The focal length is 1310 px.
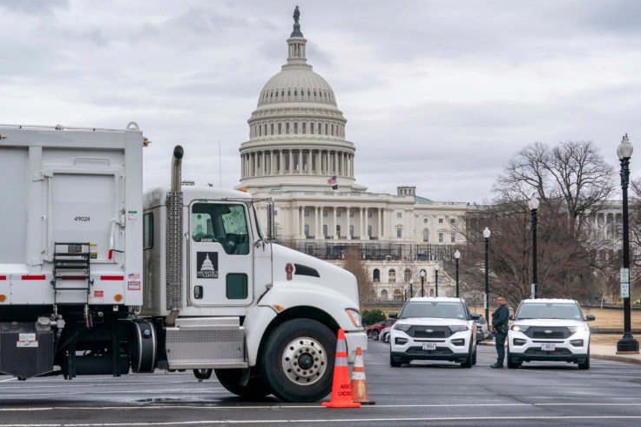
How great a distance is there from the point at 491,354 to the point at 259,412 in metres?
26.3

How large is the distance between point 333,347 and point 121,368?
9.03 feet

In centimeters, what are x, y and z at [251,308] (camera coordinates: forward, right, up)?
(1716, -90, -123)

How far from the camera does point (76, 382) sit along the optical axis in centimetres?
2431

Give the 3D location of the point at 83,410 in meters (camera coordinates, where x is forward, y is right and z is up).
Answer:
(15.96, -2.88, -2.39)

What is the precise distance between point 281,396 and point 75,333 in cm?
275

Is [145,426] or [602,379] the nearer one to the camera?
[145,426]

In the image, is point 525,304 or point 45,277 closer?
point 45,277

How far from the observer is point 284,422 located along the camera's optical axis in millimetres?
14603

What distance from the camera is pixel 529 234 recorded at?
2917 inches

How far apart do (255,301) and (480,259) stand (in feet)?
208

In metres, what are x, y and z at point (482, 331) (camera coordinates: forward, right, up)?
(54.70, 6.72, -4.91)

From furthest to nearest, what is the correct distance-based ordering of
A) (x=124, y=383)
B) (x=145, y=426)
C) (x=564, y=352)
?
1. (x=564, y=352)
2. (x=124, y=383)
3. (x=145, y=426)

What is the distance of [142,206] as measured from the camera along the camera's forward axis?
660 inches

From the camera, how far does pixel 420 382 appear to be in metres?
22.8

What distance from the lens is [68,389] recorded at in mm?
21685

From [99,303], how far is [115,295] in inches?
8.4

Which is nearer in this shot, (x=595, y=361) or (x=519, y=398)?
(x=519, y=398)

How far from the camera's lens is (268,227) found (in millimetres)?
16640

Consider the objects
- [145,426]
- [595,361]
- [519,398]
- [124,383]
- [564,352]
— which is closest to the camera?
[145,426]

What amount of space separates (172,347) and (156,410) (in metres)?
0.92

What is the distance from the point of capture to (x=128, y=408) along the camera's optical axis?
53.9 feet

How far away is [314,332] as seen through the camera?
56.1 feet
